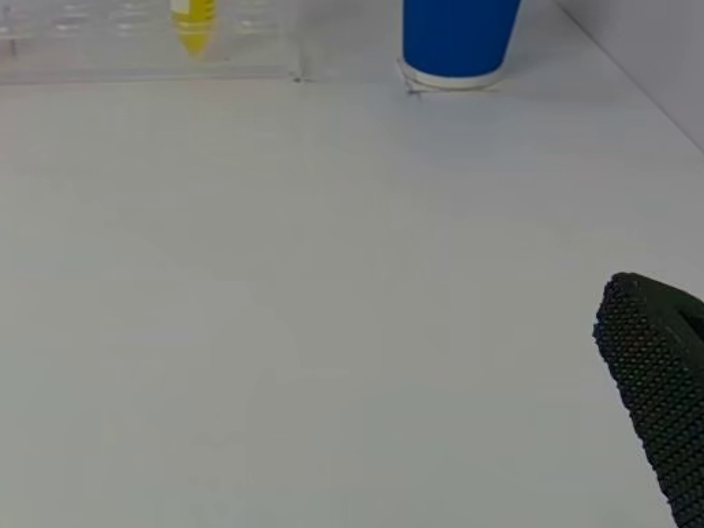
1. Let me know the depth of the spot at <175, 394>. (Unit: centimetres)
30.8 cm
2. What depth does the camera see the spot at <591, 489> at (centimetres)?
28.9 cm
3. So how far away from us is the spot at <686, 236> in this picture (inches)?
16.8 in
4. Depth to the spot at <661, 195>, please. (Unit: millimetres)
456 mm
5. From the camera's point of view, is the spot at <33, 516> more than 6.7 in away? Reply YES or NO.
YES
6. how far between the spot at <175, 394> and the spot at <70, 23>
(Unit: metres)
0.353 m
